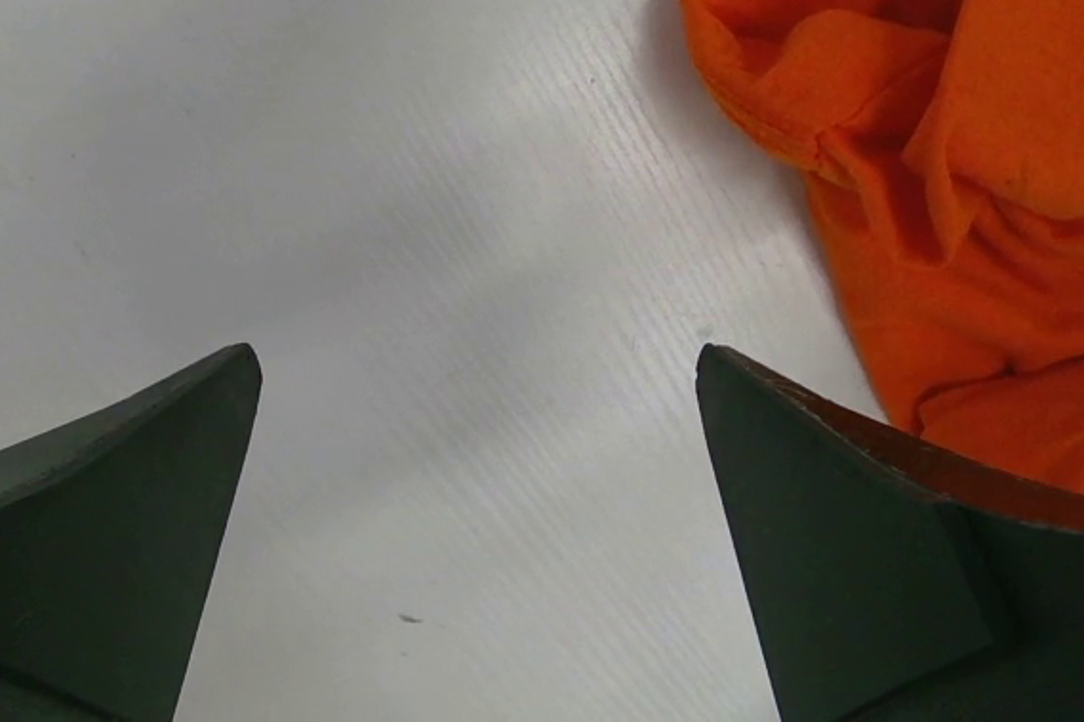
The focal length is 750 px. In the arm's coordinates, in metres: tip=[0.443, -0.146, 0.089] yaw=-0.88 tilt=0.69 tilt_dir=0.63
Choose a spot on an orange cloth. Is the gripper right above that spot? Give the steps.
Orange cloth: pixel (886, 2)
Going straight down, the gripper lands at: (465, 287)
Offset right in the image ≈ 0.115 m
Offset up in the image ≈ 0.079 m
Image right, in the arm's axes = (cos(yaw), sin(yaw)) = (cos(-0.88), sin(-0.88)) = (0.637, -0.771)
Image up, in the arm's axes = (-sin(yaw), cos(yaw)) = (0.771, 0.637)
Move = offset right × image right + offset up × image up = 0.115 × (0.637, -0.771) + 0.079 × (0.771, 0.637) = (0.134, -0.038) m
Goal = tip + move = (0.443, -0.146) + (0.134, -0.038) = (0.577, -0.184) m
Length of the move = √(0.134² + (-0.038)²) = 0.139 m
Lined up (within 0.02 m)? 0.139 ≥ 0.02, so no
